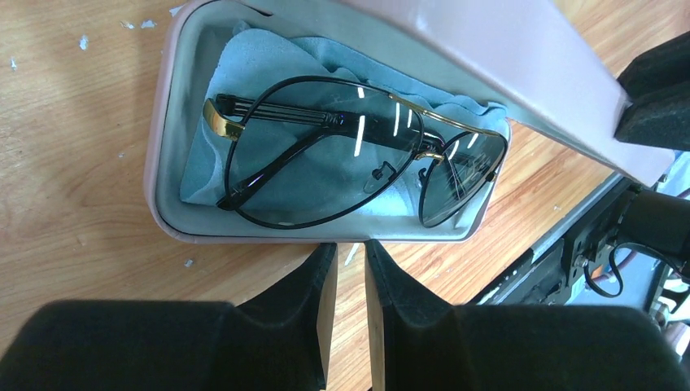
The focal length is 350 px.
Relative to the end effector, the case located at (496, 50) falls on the right.
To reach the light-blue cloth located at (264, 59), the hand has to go left.
